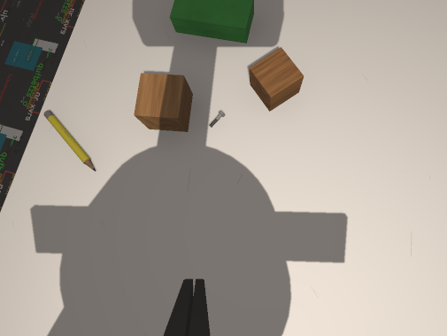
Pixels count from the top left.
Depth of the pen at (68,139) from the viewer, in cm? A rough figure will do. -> 39 centimeters
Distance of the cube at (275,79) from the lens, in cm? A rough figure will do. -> 34 centimeters
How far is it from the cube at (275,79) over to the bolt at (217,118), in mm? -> 82 millimeters
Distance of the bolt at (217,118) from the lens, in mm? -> 381 millimeters
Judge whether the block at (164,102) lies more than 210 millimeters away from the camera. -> yes
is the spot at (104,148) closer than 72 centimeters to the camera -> yes
